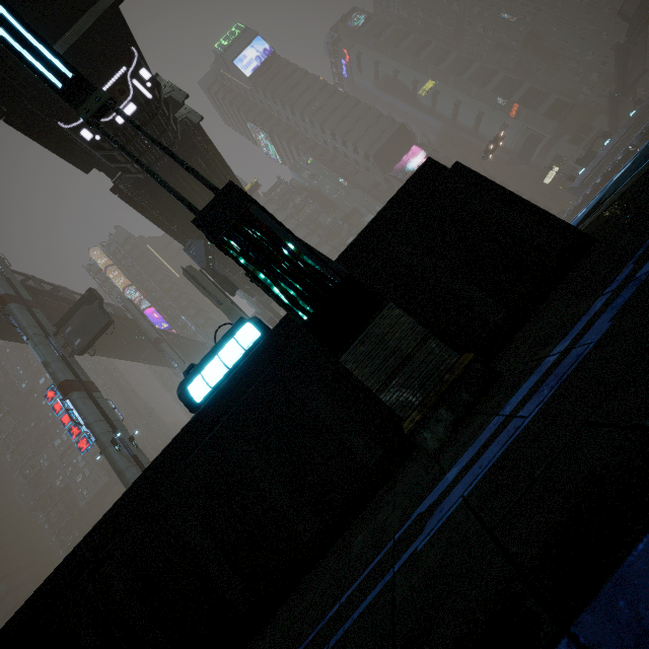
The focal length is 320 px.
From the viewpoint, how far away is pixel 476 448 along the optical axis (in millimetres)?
1609

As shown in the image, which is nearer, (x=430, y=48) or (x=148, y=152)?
(x=148, y=152)

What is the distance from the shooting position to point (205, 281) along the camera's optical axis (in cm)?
1980

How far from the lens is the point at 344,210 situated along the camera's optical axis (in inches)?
2571

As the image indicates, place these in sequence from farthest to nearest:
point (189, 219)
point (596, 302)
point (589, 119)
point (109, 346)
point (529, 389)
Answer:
point (589, 119)
point (109, 346)
point (189, 219)
point (596, 302)
point (529, 389)

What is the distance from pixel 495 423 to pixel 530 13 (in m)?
104

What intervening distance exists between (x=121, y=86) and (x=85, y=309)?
54.5 feet

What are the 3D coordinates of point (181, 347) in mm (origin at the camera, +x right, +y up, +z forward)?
(-21792, -3465, 49281)

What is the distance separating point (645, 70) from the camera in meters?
50.0

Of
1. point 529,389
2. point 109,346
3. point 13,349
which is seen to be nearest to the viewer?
point 529,389

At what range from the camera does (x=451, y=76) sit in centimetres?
7281

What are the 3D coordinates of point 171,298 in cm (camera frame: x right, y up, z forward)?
(-3169, 537, 6738)

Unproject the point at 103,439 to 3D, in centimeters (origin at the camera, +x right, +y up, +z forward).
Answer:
(-1270, -663, 1869)

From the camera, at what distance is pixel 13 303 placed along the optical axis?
22.7 metres

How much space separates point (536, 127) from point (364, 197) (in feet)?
131

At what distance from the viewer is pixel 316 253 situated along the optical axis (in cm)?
304

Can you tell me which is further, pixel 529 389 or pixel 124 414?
pixel 124 414

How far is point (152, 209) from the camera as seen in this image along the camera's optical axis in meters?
18.7

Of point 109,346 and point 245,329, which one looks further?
point 109,346

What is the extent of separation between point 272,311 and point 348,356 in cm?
3485

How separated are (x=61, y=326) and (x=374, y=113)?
65.2 metres

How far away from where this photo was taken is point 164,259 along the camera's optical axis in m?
75.4

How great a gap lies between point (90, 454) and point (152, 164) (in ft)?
224
